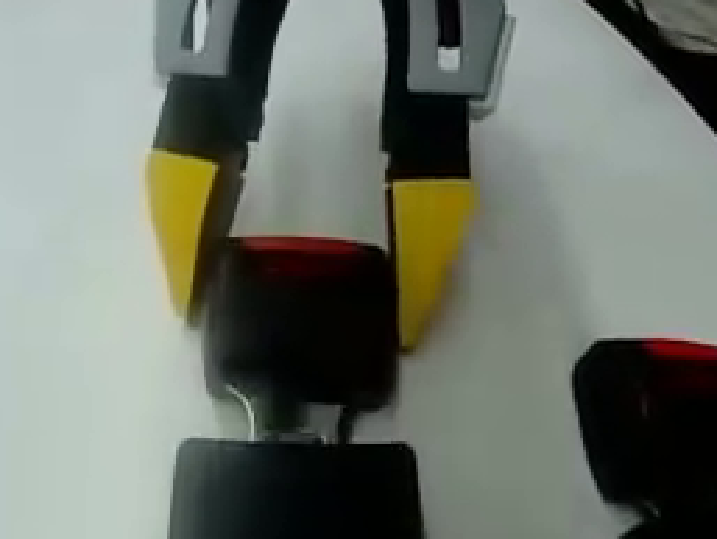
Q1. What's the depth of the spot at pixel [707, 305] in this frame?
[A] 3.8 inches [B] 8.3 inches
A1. [B] 8.3 inches

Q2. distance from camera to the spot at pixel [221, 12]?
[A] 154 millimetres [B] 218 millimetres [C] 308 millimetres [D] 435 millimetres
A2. [A] 154 millimetres

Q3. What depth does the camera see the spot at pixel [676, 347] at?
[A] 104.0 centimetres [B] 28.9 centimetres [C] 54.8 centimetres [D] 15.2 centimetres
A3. [D] 15.2 centimetres

